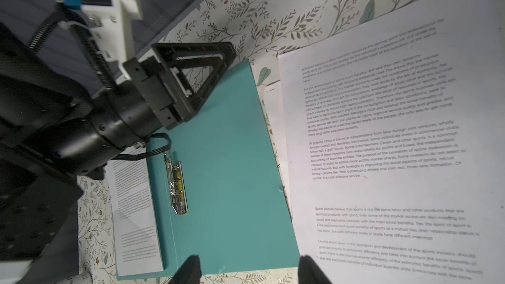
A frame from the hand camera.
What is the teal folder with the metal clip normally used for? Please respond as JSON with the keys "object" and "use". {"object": "teal folder", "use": "holding and organising paper documents"}
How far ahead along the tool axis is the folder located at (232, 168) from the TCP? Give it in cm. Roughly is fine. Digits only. 22
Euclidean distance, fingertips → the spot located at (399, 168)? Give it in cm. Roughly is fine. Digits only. 21
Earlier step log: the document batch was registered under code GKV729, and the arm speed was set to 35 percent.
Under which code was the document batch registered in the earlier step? GKV729
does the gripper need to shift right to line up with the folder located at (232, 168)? no
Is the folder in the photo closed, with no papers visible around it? No, papers are visible.
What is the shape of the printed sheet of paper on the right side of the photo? Rectangular
